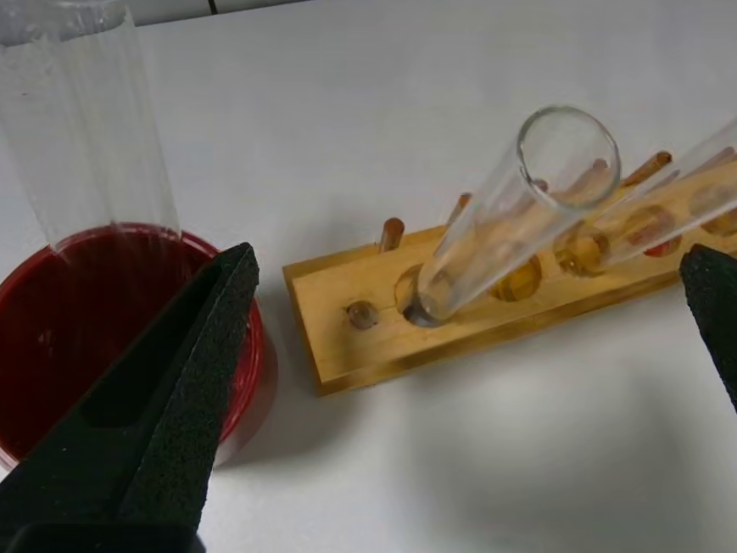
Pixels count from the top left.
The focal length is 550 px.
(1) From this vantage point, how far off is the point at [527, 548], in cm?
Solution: 23.9 cm
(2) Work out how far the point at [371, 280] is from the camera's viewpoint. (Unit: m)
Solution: 0.181 m
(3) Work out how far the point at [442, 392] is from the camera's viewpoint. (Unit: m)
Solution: 0.259 m
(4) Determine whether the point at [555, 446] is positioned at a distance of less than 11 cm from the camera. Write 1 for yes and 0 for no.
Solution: 0
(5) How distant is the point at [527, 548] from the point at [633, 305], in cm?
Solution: 13.2 cm
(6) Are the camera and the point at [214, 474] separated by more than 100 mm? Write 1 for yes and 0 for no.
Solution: 1
